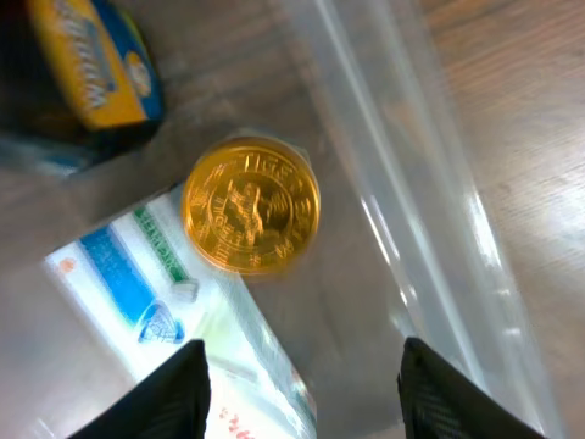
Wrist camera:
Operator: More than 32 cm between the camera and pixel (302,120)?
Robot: No.
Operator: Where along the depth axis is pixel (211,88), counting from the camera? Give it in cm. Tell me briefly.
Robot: The z-distance from the camera to pixel (211,88) is 15.7 cm.
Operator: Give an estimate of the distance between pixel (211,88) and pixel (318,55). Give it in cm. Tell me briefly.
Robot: As the crow flies, pixel (211,88) to pixel (318,55) is 4.4 cm.
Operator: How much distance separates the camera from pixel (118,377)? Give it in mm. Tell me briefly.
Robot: Pixel (118,377) lies at roughly 193 mm from the camera.
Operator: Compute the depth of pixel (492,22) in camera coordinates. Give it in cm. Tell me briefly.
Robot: The camera is separated from pixel (492,22) by 15.0 cm.
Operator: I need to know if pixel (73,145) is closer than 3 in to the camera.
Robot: No.
